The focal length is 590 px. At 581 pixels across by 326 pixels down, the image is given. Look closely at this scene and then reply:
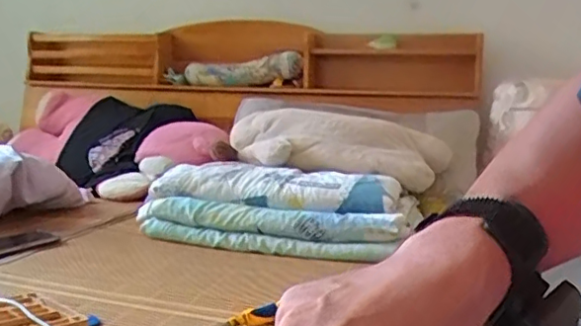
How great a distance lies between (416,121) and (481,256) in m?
1.233

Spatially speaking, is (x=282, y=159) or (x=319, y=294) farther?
(x=282, y=159)

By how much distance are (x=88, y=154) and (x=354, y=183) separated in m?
0.868

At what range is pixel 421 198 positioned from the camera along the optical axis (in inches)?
49.83

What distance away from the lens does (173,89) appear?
68.79 inches

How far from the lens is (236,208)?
1.067 meters

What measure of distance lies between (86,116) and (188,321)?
115.8 centimetres

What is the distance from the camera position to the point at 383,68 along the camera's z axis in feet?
5.463

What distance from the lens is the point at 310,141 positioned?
1.233 meters

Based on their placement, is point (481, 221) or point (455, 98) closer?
point (481, 221)

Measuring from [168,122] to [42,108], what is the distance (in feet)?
1.401

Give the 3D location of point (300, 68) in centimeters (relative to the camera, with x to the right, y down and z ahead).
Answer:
(3.0, -27.1, 170.1)

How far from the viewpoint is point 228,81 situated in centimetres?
174.6

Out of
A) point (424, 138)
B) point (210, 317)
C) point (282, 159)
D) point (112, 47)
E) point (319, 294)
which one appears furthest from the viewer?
point (112, 47)

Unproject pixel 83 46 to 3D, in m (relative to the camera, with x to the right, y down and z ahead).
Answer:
(-0.666, -0.373, 1.906)

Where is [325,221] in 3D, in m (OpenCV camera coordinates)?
(0.060, 0.101, 1.020)

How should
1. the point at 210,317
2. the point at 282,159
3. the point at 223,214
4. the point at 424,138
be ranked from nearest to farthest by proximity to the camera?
1. the point at 210,317
2. the point at 223,214
3. the point at 282,159
4. the point at 424,138

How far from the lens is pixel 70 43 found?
1938 millimetres

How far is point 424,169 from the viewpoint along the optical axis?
4.008 ft

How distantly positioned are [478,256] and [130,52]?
5.467 feet

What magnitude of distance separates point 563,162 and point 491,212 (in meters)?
0.074

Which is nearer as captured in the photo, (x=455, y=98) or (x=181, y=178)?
(x=181, y=178)

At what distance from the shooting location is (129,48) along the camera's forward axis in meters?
1.837
